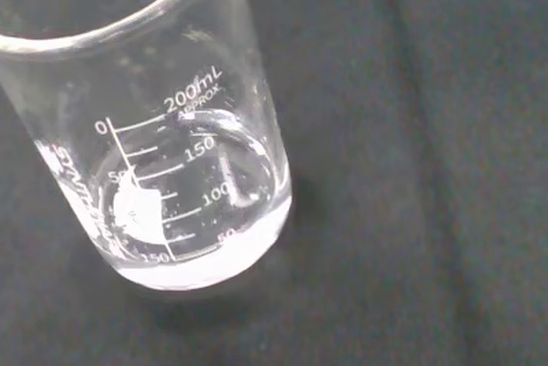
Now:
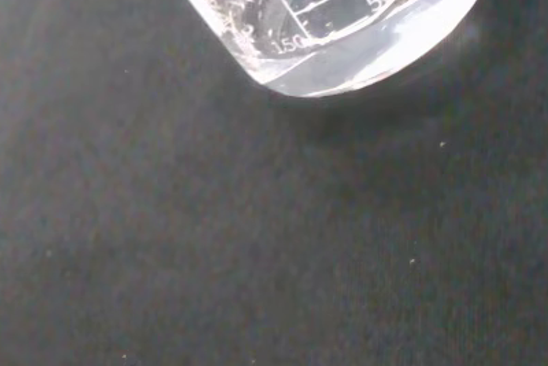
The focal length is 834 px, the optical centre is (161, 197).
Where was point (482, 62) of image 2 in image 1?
[287, 284]
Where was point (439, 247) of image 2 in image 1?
out of view
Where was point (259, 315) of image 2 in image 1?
out of view
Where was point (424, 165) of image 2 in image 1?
[250, 362]
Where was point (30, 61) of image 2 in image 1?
out of view
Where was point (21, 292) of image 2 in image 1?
out of view
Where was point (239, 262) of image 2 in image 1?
out of view
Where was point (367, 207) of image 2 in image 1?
out of view
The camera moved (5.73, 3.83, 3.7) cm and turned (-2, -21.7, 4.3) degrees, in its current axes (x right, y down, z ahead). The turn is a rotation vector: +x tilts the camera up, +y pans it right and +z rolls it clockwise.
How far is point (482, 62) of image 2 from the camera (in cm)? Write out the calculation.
In image 1: (287, 284)
Lens distortion: small
Without the rotation = (287, 284) rotated by (2, 21.7, -4.3) degrees = (653, 241)
Shift in y = 241 - 62 = 179 px
Pixels from centre = 241 - 197 = 44 px
Depth = (focal length · move down - pixels from centre · move ahead) / shift = (834 · 3.83 - 44 · 3.7) / 179 = (3194.22 - 162.8) / 179 = 3031.42 / 179 = 16.9 cm
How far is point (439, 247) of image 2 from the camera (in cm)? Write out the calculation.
In image 1: out of view, so can't triangulate
Depth by eye ≈ 15.2 cm
